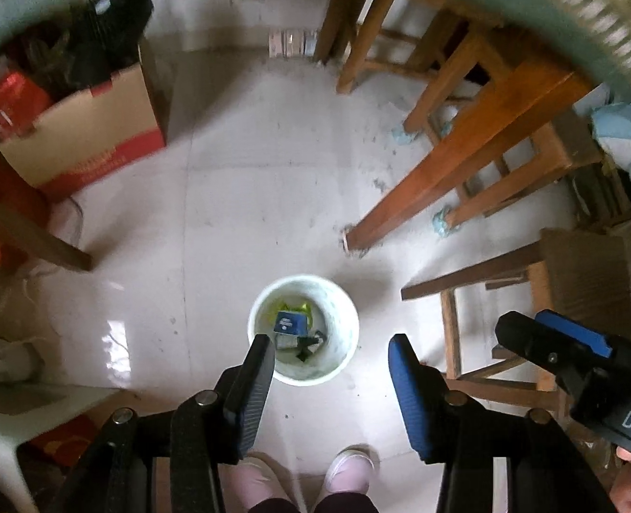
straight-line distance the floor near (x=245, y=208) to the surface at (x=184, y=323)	11.4 inches
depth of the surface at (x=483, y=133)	9.6 inches
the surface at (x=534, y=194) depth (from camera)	36.2 inches
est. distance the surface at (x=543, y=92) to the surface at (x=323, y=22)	31.5 inches
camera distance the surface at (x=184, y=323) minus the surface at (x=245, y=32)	-6.3 inches
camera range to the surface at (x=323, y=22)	27.2 inches
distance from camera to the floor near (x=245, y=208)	25.9 inches
